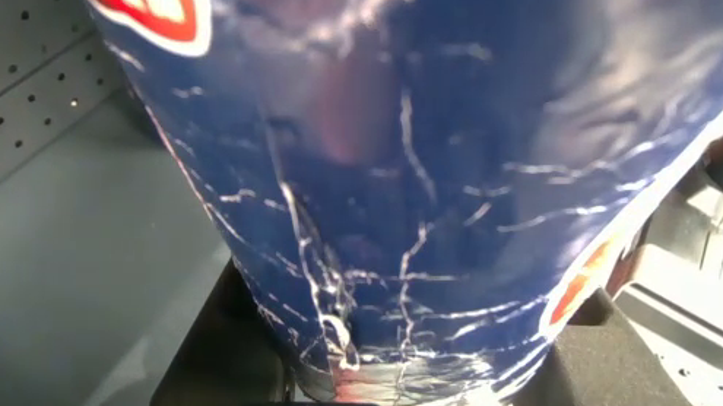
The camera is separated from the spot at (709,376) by 33.0 cm.
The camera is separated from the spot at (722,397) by 32.1 cm.
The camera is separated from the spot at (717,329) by 33.3 cm.
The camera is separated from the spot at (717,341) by 33.2 cm.
